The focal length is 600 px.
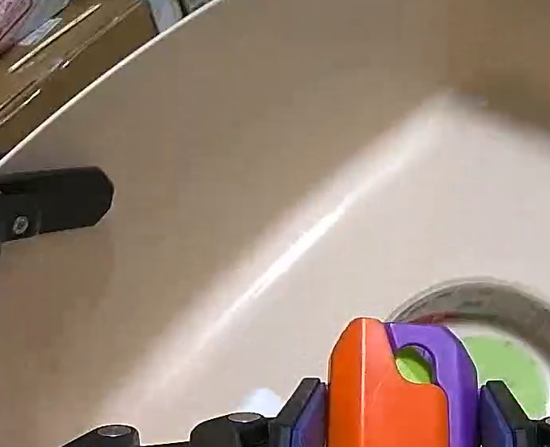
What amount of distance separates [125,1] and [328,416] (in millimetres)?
927

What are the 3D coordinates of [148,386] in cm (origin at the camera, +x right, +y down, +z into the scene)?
(-5.3, 6.4, 23.1)

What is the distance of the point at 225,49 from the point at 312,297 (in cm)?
10.6

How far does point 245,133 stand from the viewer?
22.2 cm

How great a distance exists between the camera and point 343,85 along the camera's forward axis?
0.803 feet

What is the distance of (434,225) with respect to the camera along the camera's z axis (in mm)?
255

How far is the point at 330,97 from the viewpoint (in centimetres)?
24.4

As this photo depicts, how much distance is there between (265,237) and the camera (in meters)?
0.254

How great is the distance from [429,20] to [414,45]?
0.014 m

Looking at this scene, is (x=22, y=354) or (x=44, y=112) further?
(x=44, y=112)

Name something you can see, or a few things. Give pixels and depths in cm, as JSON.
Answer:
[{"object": "green roll", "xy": [505, 361], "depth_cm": 18.8}, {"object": "bin", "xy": [489, 145], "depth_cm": 27.7}]

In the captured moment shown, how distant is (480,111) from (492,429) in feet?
0.710

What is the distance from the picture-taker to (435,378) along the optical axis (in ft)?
0.410

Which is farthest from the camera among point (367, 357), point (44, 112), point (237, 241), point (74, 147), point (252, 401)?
point (44, 112)

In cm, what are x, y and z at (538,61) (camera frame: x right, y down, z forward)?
(12.2, -7.9, 25.8)

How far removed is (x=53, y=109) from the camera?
2.831 feet

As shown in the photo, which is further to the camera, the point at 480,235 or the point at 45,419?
the point at 480,235

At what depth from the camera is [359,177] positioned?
27.3cm
